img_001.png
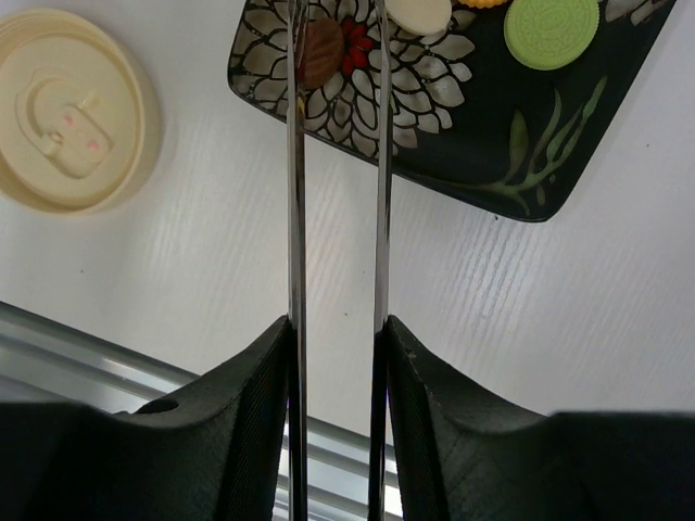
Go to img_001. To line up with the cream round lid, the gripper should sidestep left.
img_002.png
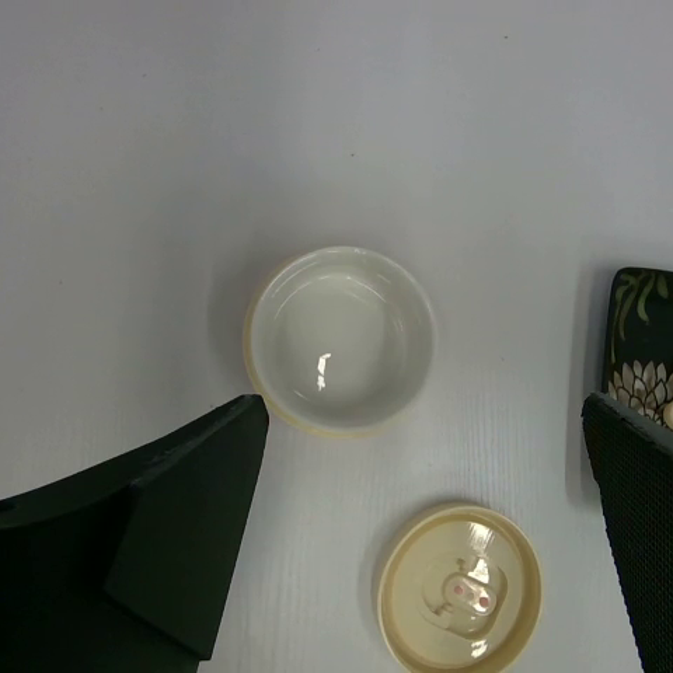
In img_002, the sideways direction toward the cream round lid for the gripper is right.
